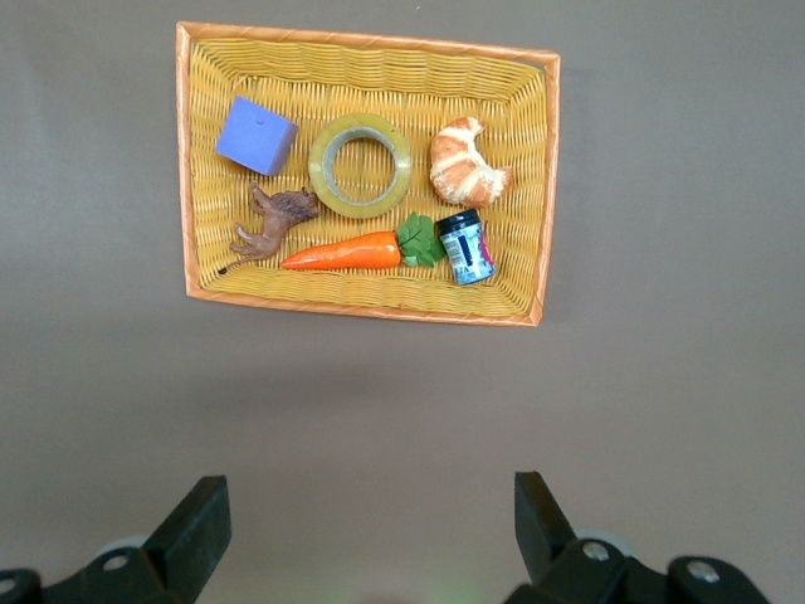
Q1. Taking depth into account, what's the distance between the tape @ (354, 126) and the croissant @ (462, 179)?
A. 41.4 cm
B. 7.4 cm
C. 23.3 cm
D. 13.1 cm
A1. D

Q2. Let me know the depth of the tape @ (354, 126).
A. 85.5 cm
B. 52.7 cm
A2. B

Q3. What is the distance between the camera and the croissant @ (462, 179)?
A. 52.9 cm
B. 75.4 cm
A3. A

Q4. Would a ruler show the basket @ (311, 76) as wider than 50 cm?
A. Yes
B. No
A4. B

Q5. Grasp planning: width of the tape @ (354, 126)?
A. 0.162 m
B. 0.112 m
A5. B

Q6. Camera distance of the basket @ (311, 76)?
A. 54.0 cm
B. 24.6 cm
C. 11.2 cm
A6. A

